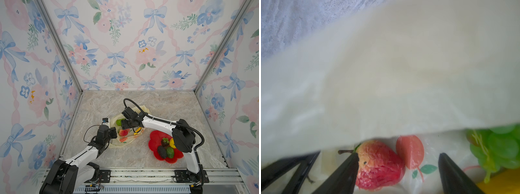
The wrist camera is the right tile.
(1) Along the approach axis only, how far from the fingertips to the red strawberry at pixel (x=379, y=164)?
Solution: That'd be 0.018 metres.
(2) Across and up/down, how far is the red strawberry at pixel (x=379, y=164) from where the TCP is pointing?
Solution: Roughly 0.025 metres to the left and 0.034 metres down.
